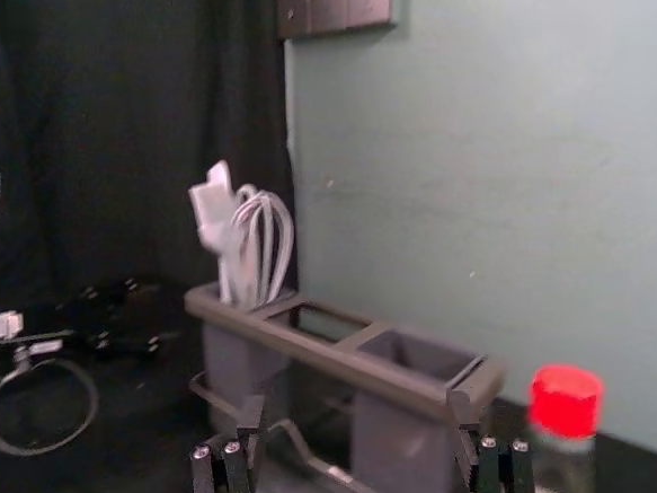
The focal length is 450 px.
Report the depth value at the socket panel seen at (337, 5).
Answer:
Around 798 mm.
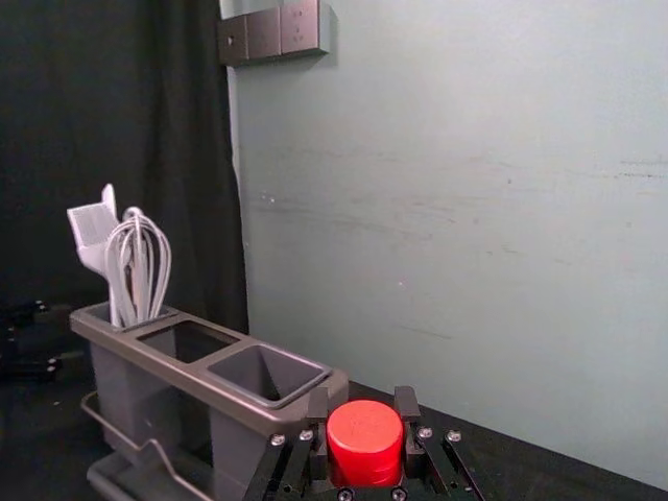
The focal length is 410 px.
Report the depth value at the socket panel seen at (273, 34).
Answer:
Around 785 mm.
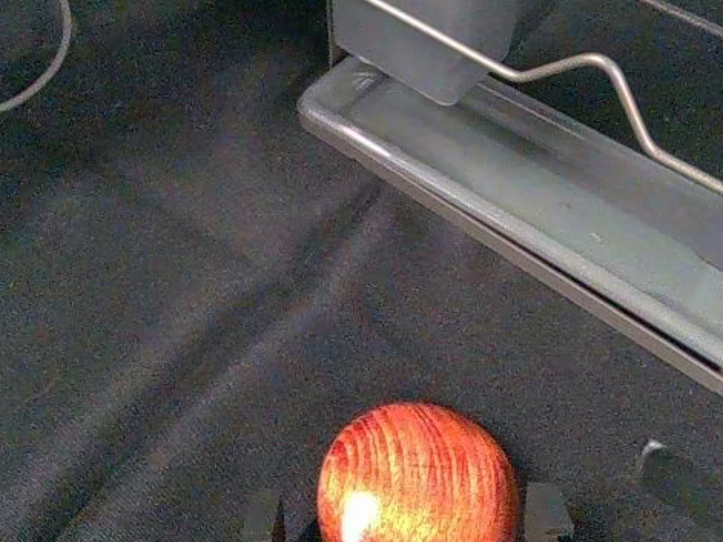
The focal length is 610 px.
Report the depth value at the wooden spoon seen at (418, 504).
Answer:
Around 168 mm.
